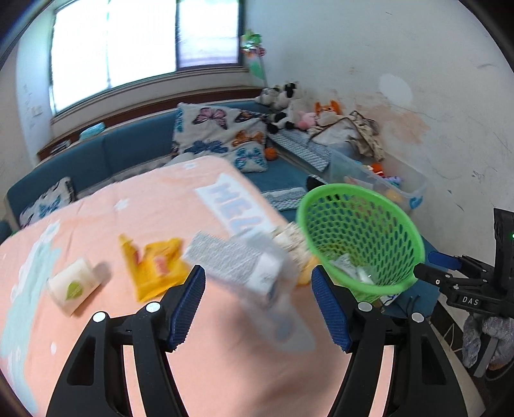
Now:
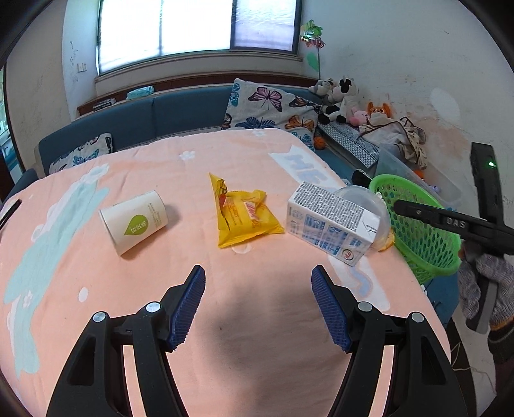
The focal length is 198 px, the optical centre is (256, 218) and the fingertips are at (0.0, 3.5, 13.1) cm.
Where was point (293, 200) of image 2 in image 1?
[186, 255]
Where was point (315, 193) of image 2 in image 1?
[208, 244]
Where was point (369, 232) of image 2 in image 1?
[265, 282]
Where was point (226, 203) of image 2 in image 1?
[142, 259]
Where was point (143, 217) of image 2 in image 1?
[77, 283]
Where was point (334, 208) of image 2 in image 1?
[227, 258]
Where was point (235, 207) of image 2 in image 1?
[148, 263]
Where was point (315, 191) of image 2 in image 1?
[208, 241]
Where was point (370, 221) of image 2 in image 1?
[268, 268]
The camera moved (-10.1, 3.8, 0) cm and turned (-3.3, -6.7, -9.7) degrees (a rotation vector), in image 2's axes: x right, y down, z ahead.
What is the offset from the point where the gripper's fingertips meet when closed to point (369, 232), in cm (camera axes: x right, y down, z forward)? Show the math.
Same point in image 1: (265, 282)
Lens distortion: too large to triangulate
Depth ≈ 18.4 cm
Right of the camera ≈ 11.9 cm
Down from the camera ≈ 1.5 cm
Offset = (right, down, depth) − fingertips = (11.9, 1.5, 18.4) − (0.0, 3.5, 13.1) = (11.9, -2.0, 5.3) cm
Would the fingertips close on that exact spot? no
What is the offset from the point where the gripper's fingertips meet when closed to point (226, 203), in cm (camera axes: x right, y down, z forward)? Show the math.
Same point in image 1: (142, 259)
Lens distortion: too large to triangulate
Depth ≈ 26.8 cm
Right of the camera = (x − centre x) × depth ÷ focal length = (226 − 256) × 26.8 ÷ 198 = -4.1 cm
Down from the camera = (y − centre y) × depth ÷ focal length = (203 − 218) × 26.8 ÷ 198 = -2.0 cm
Offset = (right, down, depth) − fingertips = (-4.1, -2.0, 26.8) − (0.0, 3.5, 13.1) = (-4.1, -5.5, 13.7) cm
Would the fingertips close on that exact spot? no
